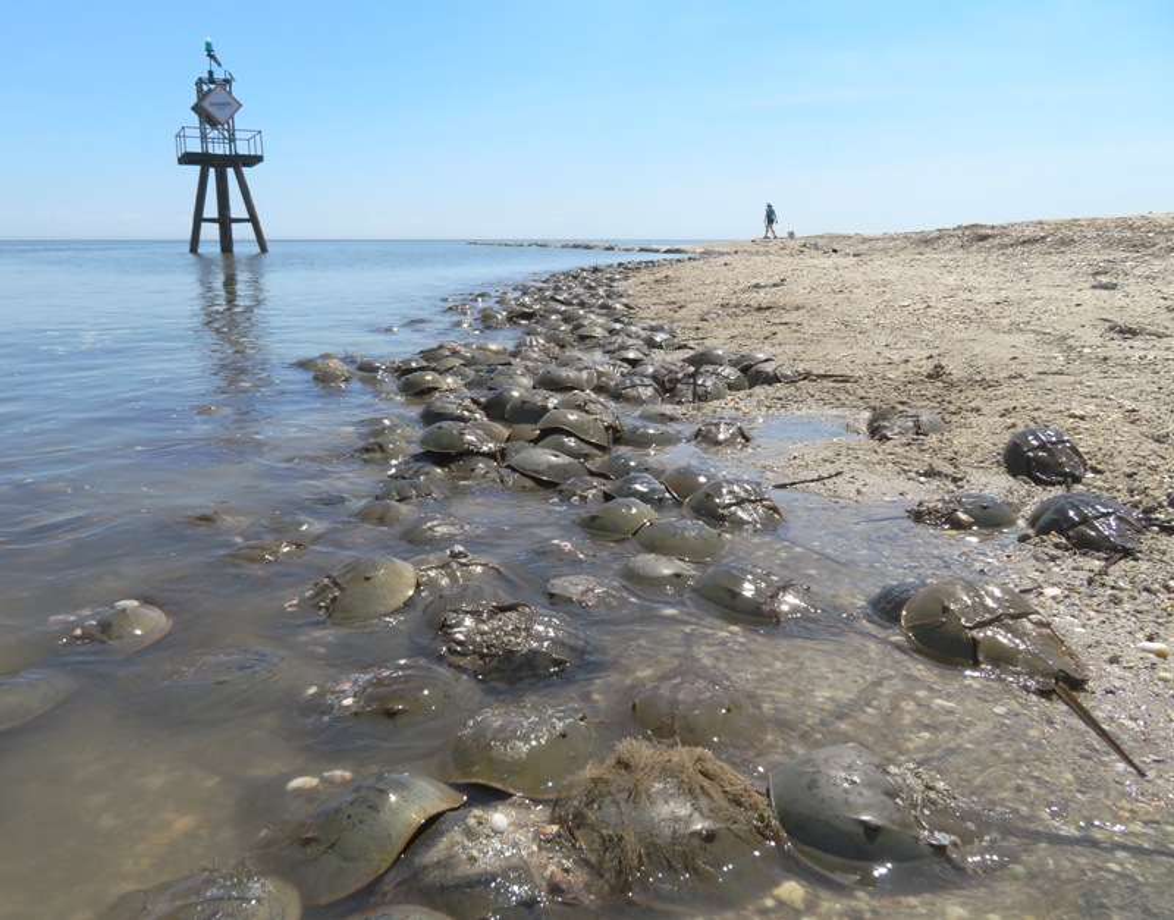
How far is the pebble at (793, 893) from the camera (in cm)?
187.7
